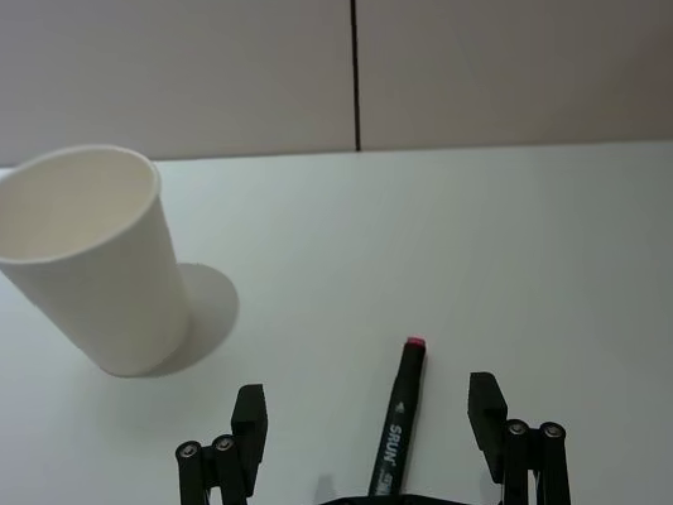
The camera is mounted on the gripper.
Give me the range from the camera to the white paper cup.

Approx. 9.0 inches

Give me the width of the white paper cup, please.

Approx. 4.9 inches

